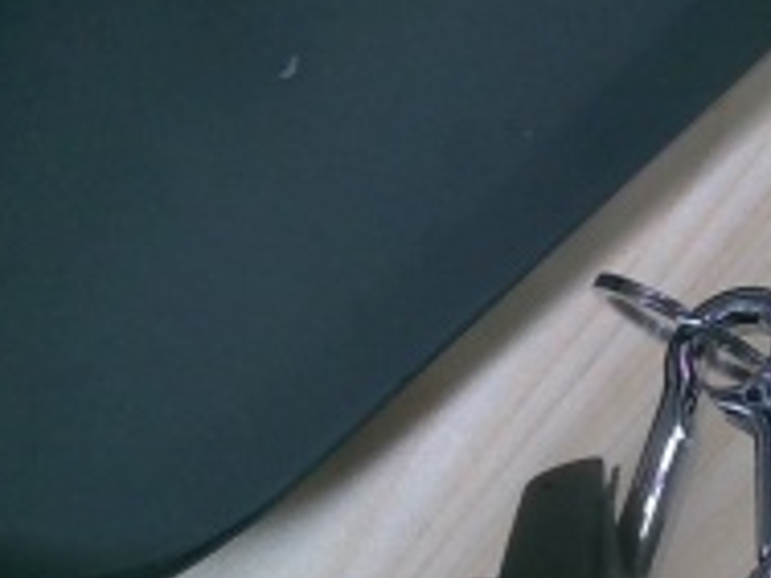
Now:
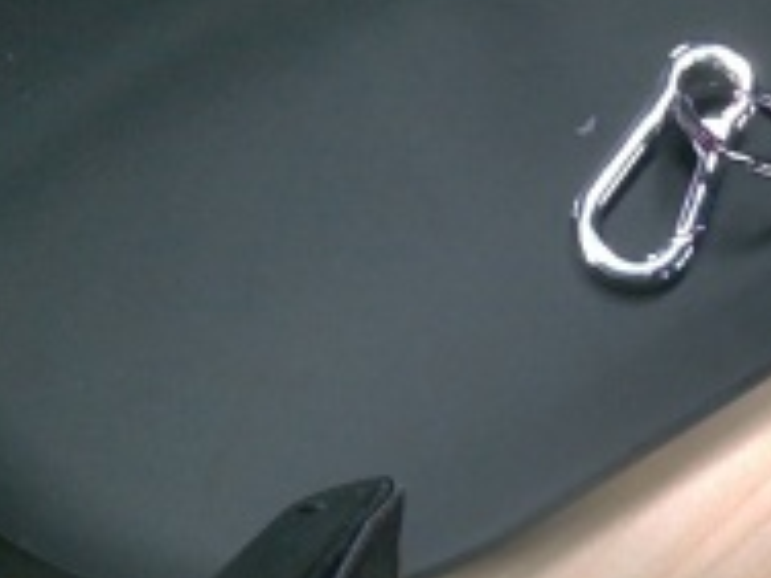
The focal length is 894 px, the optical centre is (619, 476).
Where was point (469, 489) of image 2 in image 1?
[259, 445]
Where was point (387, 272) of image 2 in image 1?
[133, 255]
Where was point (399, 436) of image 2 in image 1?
[185, 408]
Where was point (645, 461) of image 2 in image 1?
[416, 391]
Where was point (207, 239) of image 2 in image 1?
out of view
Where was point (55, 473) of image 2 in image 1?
out of view
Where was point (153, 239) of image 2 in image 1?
out of view
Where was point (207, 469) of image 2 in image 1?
[21, 468]
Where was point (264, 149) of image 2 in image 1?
out of view
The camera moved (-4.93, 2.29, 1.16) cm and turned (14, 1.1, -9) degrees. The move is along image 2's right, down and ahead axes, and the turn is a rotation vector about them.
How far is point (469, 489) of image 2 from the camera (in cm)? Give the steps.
Match in image 1: (259, 445)
Lens distortion: small
Corrected for the turn = (259, 445) rotated by (-14, -1.1, 9) degrees = (226, 607)
Disparity in x = 226 − 469 = -243 px
Pixels from centre = 226 − 619 = -393 px
Depth = (focal length × move right − pixels from centre × move ahead) ÷ disparity = (894 × (-4.93) − (-393) × 1.16) ÷ (-243) = (-4407.42 − (-455.88)) ÷ (-243) = -3951.54 ÷ (-243) = 16.3 cm
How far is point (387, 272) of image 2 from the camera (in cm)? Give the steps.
Match in image 1: (133, 255)
Lens distortion: small
Corrected for the turn = (133, 255) rotated by (-14, -1.1, 9) degrees = (153, 404)
Disparity in x = 153 − 387 = -234 px
Pixels from centre = 153 − 619 = -466 px
Depth = (focal length × move right − pixels from centre × move ahead) ÷ disparity = (894 × (-4.93) − (-466) × 1.16) ÷ (-234) = (-4407.42 − (-540.56)) ÷ (-234) = -3866.86 ÷ (-234) = 16.5 cm
